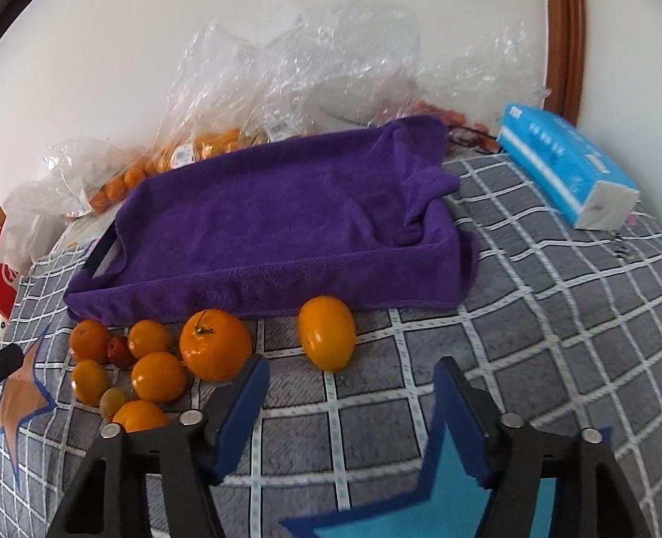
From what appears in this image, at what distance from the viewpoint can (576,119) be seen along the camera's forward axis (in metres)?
0.349

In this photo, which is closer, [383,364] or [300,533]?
[300,533]

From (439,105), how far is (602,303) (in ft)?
1.087

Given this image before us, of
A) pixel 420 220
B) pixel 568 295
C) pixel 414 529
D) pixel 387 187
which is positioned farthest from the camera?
pixel 387 187

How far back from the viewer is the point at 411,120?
0.291 metres

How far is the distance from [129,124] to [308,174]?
41.9cm

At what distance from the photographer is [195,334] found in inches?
5.66

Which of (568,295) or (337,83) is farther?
(337,83)

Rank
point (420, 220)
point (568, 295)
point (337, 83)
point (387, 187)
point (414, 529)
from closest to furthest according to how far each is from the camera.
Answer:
point (414, 529) < point (568, 295) < point (420, 220) < point (387, 187) < point (337, 83)

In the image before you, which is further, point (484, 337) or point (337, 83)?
point (337, 83)

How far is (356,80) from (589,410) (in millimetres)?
358

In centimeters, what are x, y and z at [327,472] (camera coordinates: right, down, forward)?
(-0.3, 9.4, 11.3)

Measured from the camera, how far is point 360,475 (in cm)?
11.1

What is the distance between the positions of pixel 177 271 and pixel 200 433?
0.193 m

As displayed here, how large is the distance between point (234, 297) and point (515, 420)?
0.160m

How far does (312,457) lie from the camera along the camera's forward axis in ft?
0.395

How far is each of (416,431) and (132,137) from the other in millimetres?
622

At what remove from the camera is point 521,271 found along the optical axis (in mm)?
167

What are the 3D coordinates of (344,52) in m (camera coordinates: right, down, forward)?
(0.010, -0.234, 0.255)

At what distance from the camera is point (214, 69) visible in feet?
1.074

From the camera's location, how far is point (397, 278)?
0.161 meters

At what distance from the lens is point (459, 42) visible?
338mm

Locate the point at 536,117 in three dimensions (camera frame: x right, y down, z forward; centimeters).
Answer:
(20.2, -15.7, 21.5)
